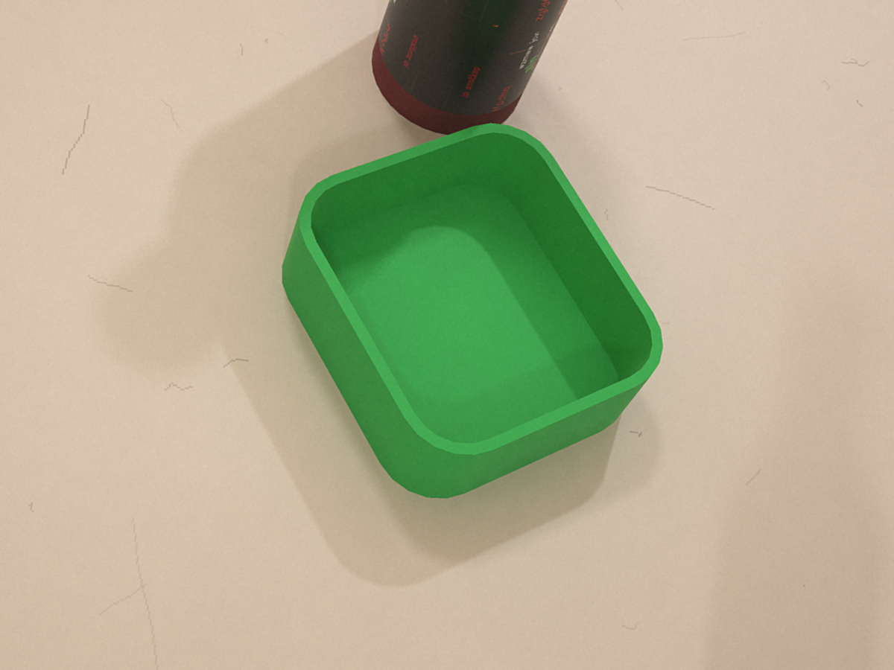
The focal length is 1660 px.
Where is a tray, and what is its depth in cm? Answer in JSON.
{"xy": [467, 307], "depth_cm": 63.6}
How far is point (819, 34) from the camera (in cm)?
75.3
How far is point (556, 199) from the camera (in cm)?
63.5
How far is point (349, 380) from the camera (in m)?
0.598
